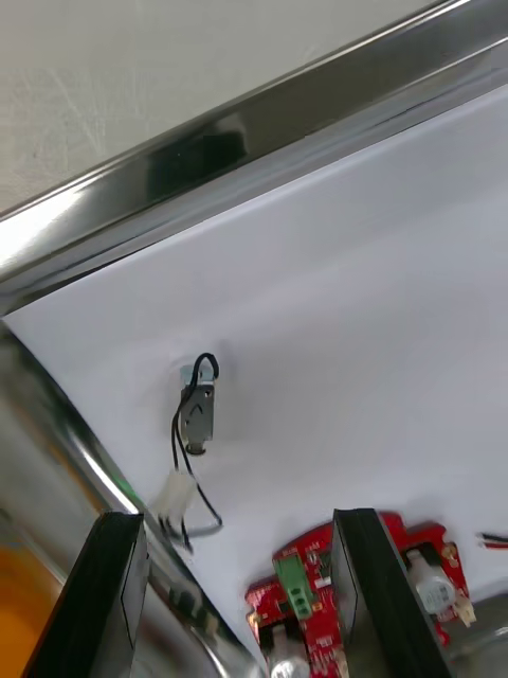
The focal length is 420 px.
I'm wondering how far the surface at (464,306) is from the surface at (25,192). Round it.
The distance is about 14 cm.
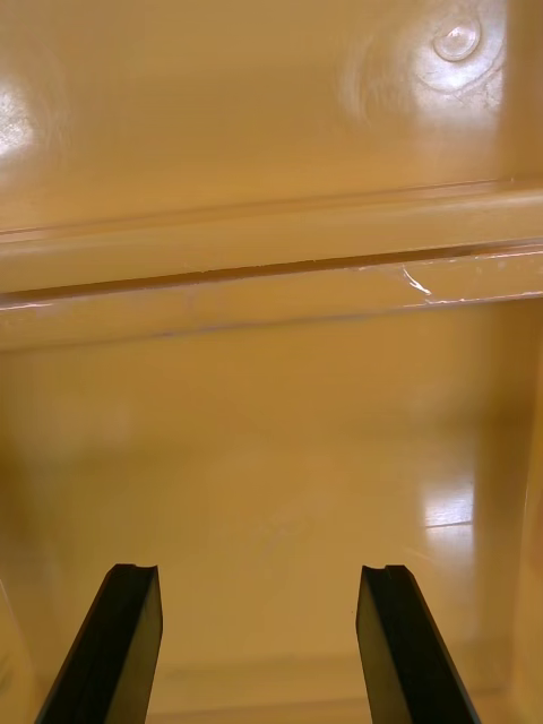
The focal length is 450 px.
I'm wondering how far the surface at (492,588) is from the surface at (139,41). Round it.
The distance is about 33 cm.
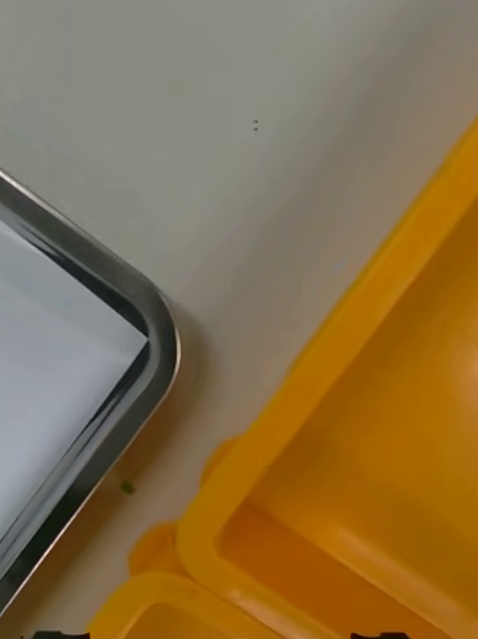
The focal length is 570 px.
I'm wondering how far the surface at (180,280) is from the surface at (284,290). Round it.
The distance is about 5 cm.
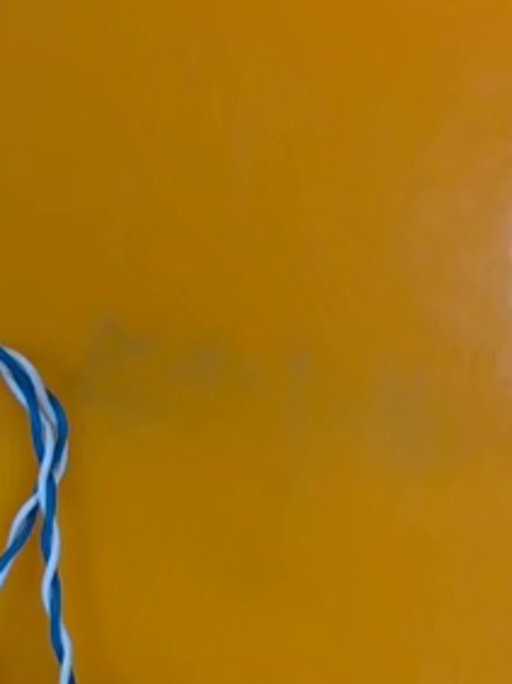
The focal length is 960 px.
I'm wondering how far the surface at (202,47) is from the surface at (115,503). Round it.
The distance is about 6 cm.
